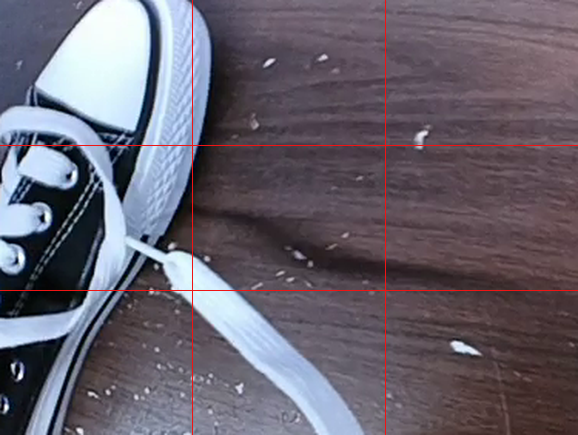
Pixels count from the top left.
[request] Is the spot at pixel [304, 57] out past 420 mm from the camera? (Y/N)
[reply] N.
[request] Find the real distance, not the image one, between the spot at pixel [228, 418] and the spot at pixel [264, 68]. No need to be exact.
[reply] 128 mm.
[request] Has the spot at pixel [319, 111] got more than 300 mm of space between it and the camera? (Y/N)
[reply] N.
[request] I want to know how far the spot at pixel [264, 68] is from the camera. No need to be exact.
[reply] 195 mm.
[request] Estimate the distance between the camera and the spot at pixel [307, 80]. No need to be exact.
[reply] 186 mm.
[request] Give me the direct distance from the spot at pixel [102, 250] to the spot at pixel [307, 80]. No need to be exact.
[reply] 93 mm.
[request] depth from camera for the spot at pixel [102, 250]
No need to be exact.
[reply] 167 mm.
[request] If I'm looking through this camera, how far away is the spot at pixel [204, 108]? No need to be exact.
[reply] 183 mm.
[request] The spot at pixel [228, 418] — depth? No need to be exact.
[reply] 172 mm.
